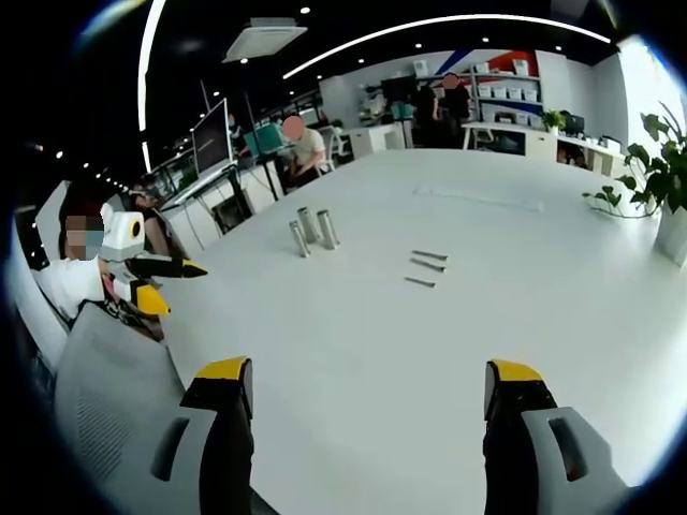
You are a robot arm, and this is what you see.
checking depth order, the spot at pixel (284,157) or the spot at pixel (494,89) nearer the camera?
the spot at pixel (284,157)
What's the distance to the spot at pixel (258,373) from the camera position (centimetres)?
20.6 cm
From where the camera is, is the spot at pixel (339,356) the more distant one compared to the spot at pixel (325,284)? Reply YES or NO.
NO
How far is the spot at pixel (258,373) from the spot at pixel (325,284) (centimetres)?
14.7 cm
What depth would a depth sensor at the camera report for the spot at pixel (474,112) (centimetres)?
354.6 cm
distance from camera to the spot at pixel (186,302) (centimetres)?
34.6 cm
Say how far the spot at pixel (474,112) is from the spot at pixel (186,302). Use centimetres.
535.7 cm
